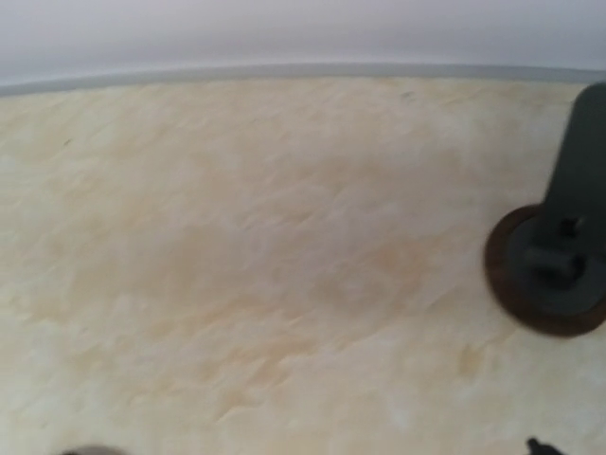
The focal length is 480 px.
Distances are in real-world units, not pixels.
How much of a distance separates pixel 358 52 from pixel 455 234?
19.4cm

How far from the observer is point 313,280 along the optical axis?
0.30m

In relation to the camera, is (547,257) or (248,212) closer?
(547,257)

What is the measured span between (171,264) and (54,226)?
0.10 meters

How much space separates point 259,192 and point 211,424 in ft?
0.52

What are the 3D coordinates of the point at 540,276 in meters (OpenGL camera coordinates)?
(0.154, -0.031, -0.287)

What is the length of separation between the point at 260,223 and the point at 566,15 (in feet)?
1.01

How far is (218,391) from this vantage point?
274 millimetres

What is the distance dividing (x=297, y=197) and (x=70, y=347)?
18.3cm

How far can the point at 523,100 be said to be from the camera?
36.9 cm

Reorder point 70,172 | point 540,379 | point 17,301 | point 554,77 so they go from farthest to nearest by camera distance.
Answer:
point 554,77 > point 70,172 > point 17,301 > point 540,379

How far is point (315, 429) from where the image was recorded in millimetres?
260

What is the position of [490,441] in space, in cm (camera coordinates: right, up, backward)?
(10.9, -12.0, -24.8)

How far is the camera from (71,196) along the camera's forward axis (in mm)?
351

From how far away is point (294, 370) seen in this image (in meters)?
0.28

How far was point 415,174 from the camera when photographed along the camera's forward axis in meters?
0.34

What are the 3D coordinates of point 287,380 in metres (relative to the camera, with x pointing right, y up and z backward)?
(-0.006, -0.089, -0.274)

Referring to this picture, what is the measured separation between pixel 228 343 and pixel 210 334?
1.3 cm

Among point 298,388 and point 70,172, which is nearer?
point 298,388

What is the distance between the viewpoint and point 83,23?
38.4cm

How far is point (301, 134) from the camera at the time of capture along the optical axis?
0.36 metres

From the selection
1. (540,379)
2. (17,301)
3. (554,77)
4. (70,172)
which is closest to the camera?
(540,379)
